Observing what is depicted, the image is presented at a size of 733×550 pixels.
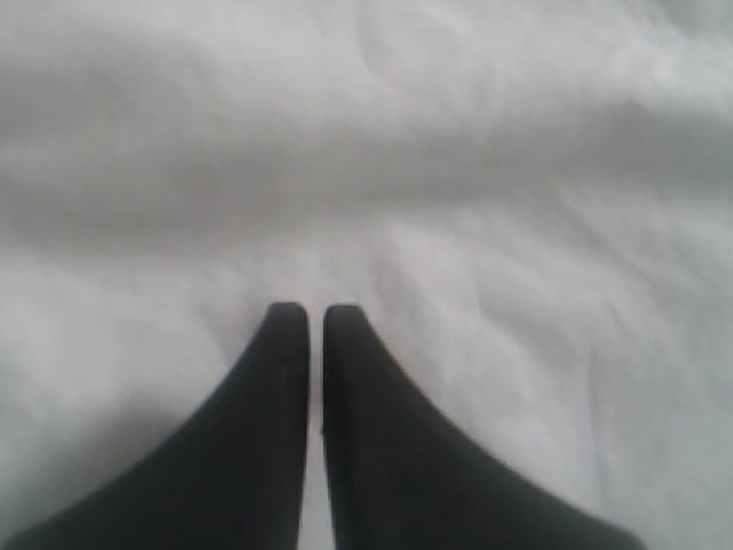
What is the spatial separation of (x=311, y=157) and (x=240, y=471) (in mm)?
78

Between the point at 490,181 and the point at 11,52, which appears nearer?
the point at 11,52

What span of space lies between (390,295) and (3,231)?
70 mm

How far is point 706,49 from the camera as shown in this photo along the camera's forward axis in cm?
16.7

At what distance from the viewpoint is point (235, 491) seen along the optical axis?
0.067m

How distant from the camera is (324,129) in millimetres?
138

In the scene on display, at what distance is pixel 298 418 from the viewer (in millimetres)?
97

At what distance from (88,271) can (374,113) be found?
6.0 cm

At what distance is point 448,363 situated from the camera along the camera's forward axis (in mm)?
150

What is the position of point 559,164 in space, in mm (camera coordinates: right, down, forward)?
(40, -23, 157)

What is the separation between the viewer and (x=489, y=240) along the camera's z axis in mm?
152

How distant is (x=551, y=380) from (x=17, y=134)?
11.2 cm

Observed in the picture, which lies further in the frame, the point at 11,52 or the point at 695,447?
the point at 695,447

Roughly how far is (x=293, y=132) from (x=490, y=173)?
42 millimetres

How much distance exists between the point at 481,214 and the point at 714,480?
0.260ft

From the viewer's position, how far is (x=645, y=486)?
0.546ft

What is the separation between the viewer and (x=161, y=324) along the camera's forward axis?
0.130 m

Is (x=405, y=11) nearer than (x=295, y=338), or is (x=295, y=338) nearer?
(x=295, y=338)

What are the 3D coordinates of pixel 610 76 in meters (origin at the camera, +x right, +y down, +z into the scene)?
(0.052, -0.042, 0.160)

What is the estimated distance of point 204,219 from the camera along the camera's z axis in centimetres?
13.1

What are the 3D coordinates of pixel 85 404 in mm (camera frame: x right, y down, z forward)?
(-47, 21, 125)
